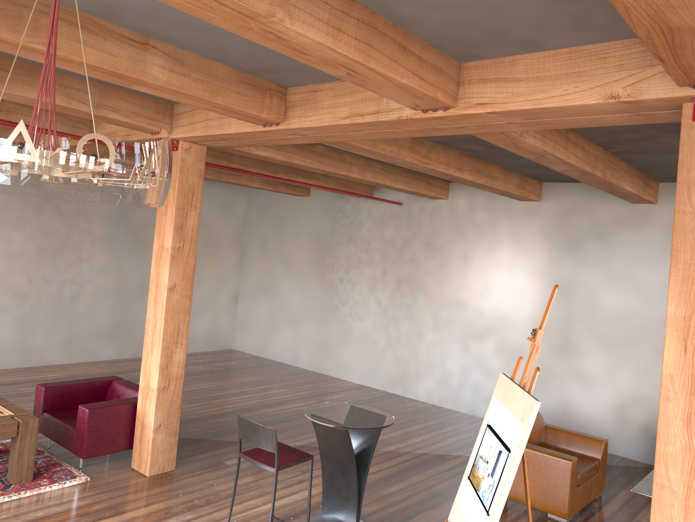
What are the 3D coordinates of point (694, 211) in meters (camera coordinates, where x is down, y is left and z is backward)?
(-0.10, -1.63, -2.83)

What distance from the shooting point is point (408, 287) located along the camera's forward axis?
9.58m

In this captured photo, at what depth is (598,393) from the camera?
7633 millimetres

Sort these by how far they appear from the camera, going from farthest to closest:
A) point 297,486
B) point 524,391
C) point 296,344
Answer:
point 296,344, point 297,486, point 524,391

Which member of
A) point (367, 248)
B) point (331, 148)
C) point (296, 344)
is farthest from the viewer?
point (296, 344)

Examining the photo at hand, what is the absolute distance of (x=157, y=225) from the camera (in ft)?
18.6

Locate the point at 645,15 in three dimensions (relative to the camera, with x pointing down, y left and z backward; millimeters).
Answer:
(-748, -1024, -2068)

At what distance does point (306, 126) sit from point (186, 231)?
6.27ft

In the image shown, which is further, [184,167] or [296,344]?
[296,344]

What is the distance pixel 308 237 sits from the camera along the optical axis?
11.1m

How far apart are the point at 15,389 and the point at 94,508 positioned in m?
3.87

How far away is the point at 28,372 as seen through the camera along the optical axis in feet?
28.9

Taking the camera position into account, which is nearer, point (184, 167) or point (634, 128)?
point (634, 128)

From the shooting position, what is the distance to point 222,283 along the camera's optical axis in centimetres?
1188

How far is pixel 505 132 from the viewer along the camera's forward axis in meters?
4.14

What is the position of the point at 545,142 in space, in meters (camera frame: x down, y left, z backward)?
(-0.69, -1.52, -4.61)

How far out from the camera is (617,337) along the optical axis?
297 inches

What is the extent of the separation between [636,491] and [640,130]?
2840mm

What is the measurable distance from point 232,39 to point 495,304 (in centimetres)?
620

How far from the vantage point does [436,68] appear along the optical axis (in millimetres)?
3373

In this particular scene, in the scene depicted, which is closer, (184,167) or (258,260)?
(184,167)

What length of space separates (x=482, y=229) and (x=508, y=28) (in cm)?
605

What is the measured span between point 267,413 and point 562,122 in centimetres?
573
